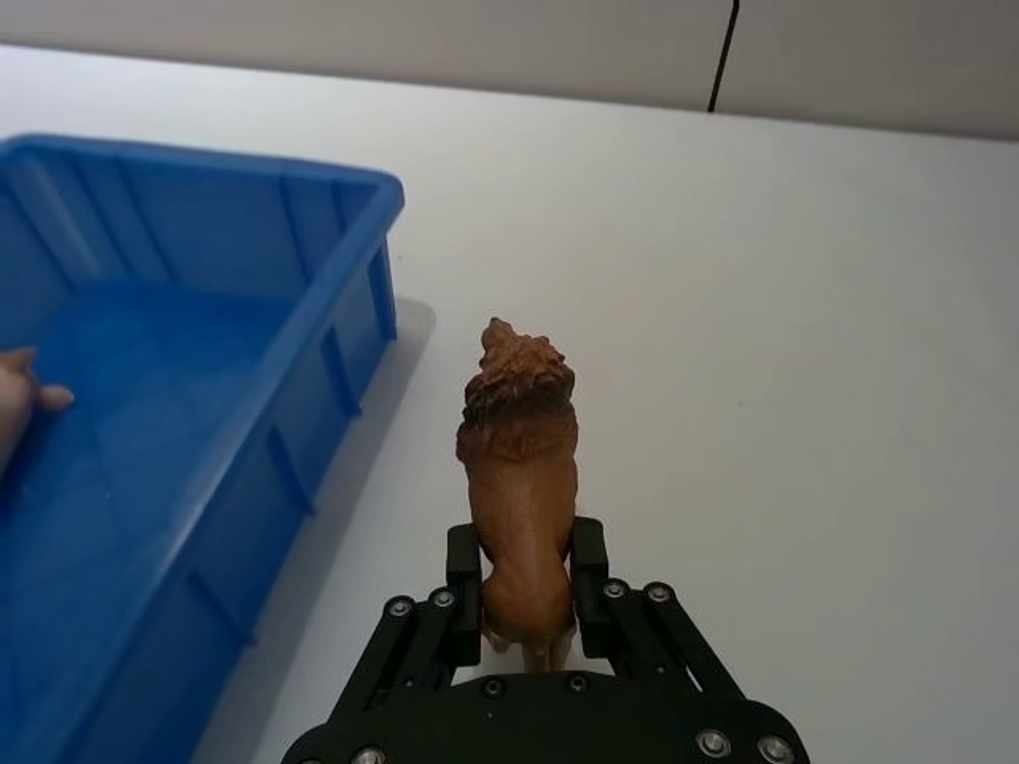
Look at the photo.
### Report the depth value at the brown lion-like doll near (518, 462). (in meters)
Its depth is about 0.159 meters.

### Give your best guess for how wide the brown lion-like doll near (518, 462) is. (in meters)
About 0.028 meters, judging by the image.

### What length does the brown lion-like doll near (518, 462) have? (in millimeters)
My estimate is 78 millimeters.

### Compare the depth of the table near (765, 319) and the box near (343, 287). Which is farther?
My answer is the table.

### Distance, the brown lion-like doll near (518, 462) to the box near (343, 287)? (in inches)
It's about 3.6 inches.

